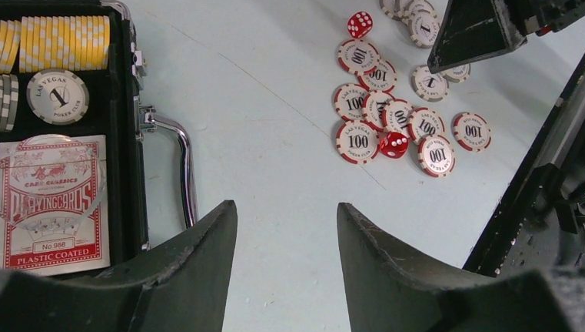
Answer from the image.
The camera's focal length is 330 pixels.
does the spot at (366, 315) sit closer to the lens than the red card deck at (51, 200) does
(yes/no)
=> Yes.
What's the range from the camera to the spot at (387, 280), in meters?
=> Roughly 0.076 meters.
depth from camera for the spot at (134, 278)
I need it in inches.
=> Roughly 2.6 inches.
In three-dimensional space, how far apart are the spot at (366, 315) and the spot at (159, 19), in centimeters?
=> Roughly 29.4 centimeters.
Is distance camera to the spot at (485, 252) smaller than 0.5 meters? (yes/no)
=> Yes.
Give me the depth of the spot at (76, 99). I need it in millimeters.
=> Roughly 235 millimeters.
